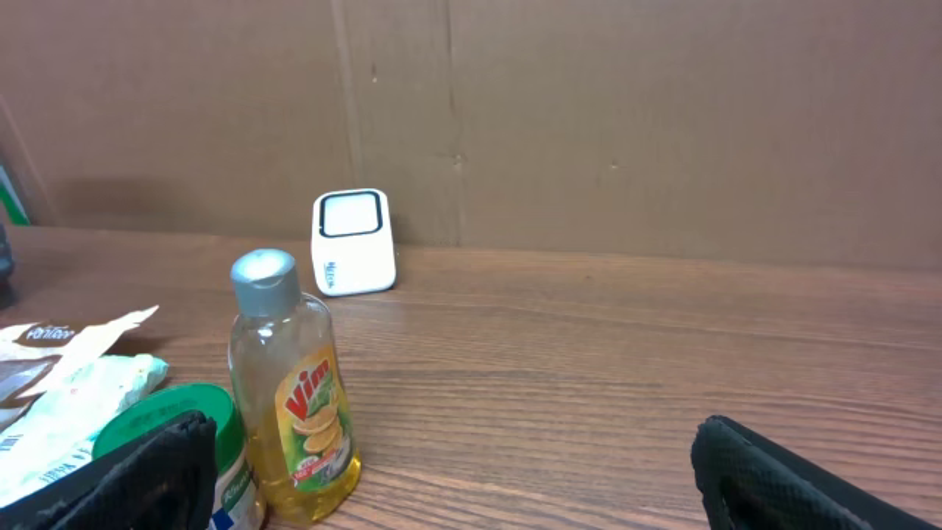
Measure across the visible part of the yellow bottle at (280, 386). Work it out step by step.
Actual size ≈ 5.5 cm
Opposite edges: (236, 396), (339, 374)
Size in the image = √((339 − 236)² + (396 − 374)²) = 105 px
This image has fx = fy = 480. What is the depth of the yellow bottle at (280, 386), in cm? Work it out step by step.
Depth = focal length × actual size / size in the image = 480 × 5.5 / 105 = 25.1 cm
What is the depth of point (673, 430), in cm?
34.0
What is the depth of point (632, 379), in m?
0.391
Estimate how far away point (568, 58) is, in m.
0.522
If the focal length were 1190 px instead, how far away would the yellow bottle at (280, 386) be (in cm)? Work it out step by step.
Depth = focal length × actual size / size in the image = 1190 × 5.5 / 105 = 62.3 cm
